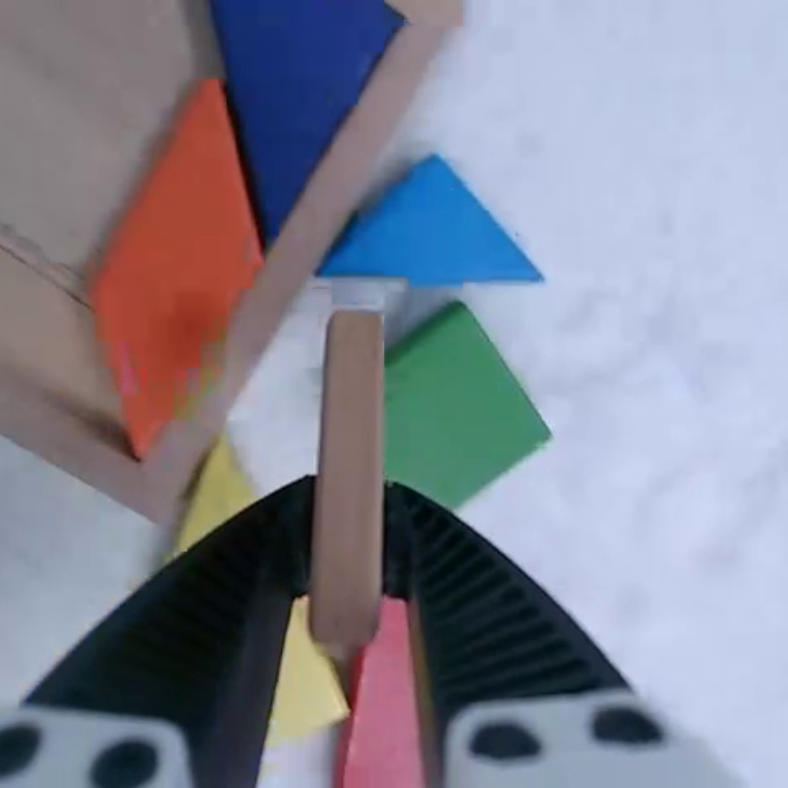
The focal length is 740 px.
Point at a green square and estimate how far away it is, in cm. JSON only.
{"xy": [465, 422], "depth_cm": 15.7}
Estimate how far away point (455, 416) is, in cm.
15.7
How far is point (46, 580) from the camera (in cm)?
16.5
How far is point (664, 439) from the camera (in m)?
0.171
